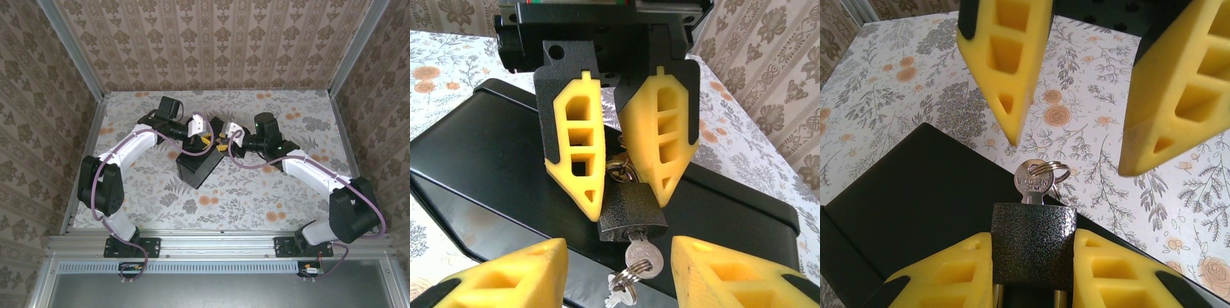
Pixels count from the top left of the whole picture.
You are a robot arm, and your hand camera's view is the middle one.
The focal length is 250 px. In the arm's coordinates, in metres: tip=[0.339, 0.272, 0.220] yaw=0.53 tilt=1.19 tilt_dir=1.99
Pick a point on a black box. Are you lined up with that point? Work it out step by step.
Black box: at (505, 160)
Going straight down, the gripper lands at: (603, 273)
Error right in the picture: about -0.057 m
Error up in the picture: about 0.057 m
Picture right, in the arm's axes = (cos(yaw), sin(yaw)) = (cos(0.53), sin(0.53)) = (0.863, 0.506)
Picture up, in the arm's axes = (-sin(yaw), cos(yaw)) = (-0.506, 0.863)
Move = error right * picture right + error up * picture up = -0.057 * (0.863, 0.506) + 0.057 * (-0.506, 0.863) = (-0.078, 0.020) m
Target = tip + move = (0.339, 0.272) + (-0.078, 0.020) = (0.261, 0.292) m
Distance to move = sqrt((-0.078)^2 + 0.020^2) = 0.081 m
Lined up (within 0.02 m)? 0.081 >= 0.02, so no
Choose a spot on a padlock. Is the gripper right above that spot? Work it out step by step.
Padlock: at (630, 215)
Going straight down, the gripper lands at: (603, 273)
Error right in the picture: about 0.008 m
Error up in the picture: about 0.019 m
Picture right, in the arm's axes = (cos(yaw), sin(yaw)) = (cos(0.53), sin(0.53)) = (0.863, 0.506)
Picture up, in the arm's axes = (-sin(yaw), cos(yaw)) = (-0.506, 0.863)
Move = error right * picture right + error up * picture up = 0.008 * (0.863, 0.506) + 0.019 * (-0.506, 0.863) = (-0.003, 0.020) m
Target = tip + move = (0.339, 0.272) + (-0.003, 0.020) = (0.336, 0.292) m
Distance to move = sqrt((-0.003)^2 + 0.020^2) = 0.02022 m
Lined up (within 0.02 m)? 0.02022 >= 0.02, so no
